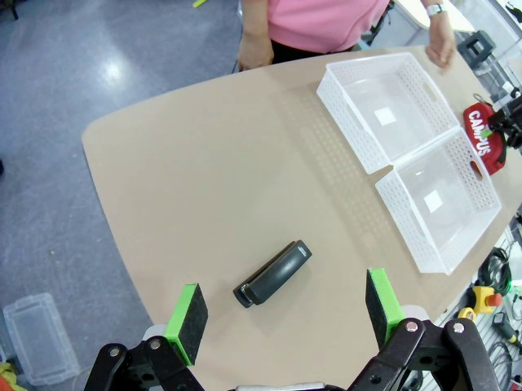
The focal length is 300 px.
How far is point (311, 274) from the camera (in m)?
0.442
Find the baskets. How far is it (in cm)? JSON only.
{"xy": [399, 221], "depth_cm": 49.9}
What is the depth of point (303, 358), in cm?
39.8
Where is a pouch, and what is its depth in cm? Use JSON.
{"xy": [481, 138], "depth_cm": 63.1}
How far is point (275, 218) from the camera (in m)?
0.454
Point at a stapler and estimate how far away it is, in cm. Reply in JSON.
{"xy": [274, 273], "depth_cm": 37.9}
